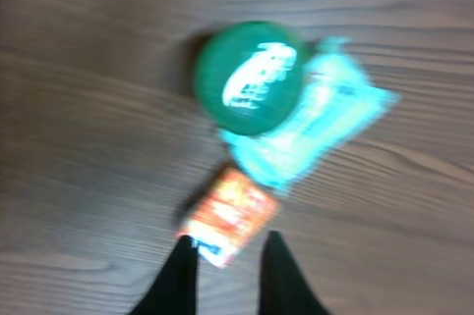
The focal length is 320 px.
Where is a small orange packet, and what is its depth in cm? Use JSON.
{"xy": [236, 207], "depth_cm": 25.5}
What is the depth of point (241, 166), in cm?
27.8
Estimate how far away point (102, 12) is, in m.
0.239
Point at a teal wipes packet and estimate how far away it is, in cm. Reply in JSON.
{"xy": [341, 105], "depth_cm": 24.5}
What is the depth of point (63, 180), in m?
0.265
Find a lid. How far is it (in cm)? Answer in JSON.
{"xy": [254, 56], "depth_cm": 17.4}
